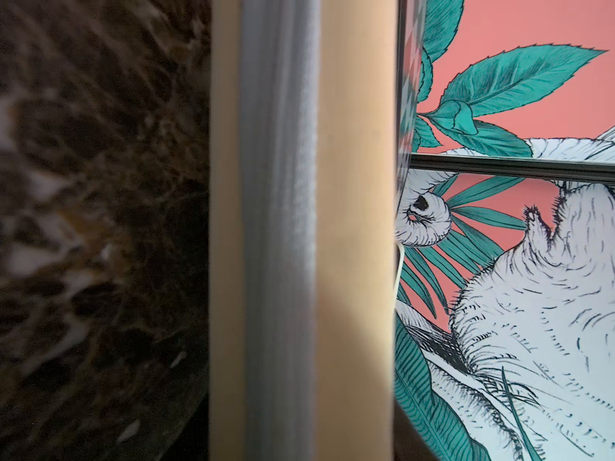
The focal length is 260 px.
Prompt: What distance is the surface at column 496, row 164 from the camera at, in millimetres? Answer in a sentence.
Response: It's roughly 710 millimeters from the lens.

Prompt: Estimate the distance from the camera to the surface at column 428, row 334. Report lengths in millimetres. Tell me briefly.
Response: 671 millimeters or so.

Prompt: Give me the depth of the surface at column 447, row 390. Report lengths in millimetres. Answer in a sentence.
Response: I'd say 628 millimeters.

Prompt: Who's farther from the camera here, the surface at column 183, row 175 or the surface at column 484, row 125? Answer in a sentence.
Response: The more distant is the surface at column 484, row 125.

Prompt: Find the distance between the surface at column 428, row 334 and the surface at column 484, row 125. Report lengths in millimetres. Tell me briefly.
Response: roughly 481 millimeters

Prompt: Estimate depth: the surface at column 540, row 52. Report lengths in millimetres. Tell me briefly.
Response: Depth: 439 millimeters.

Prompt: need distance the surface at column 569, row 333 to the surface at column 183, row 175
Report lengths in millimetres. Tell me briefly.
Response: About 811 millimeters.

